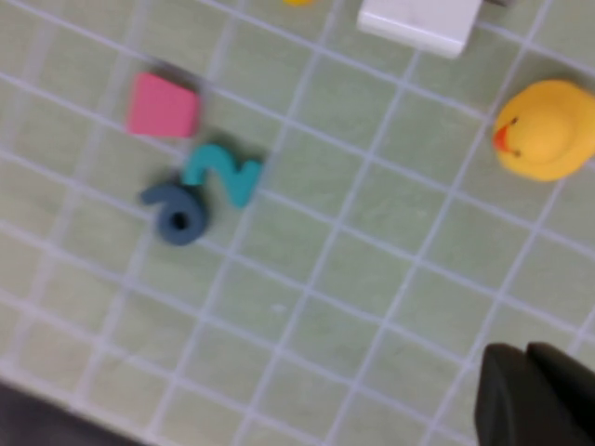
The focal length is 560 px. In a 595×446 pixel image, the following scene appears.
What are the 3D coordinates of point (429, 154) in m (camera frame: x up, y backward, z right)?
(0.042, -0.317, 0.078)

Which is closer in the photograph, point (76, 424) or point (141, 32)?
point (141, 32)

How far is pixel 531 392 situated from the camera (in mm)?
91

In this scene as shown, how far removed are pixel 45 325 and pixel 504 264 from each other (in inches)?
10.71

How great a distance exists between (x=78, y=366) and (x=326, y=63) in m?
0.231

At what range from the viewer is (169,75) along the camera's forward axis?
30.4 centimetres

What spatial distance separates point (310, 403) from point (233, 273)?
0.091 meters

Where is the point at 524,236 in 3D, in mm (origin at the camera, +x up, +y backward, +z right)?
(-4, -317, 132)

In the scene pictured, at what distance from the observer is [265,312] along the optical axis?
328 mm

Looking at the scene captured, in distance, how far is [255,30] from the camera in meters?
0.297

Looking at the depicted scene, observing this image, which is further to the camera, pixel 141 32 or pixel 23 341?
pixel 23 341

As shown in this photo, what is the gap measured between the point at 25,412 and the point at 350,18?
1.001 feet

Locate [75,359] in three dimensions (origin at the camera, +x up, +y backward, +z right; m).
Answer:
(-0.079, -0.343, -0.130)

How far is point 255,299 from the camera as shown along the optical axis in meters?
0.327

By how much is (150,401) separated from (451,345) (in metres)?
0.183

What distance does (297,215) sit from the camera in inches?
12.50

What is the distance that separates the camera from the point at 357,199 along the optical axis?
12.49 inches

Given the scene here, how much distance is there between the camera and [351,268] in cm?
32.1

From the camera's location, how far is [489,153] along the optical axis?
0.314m

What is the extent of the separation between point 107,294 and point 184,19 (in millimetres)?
162
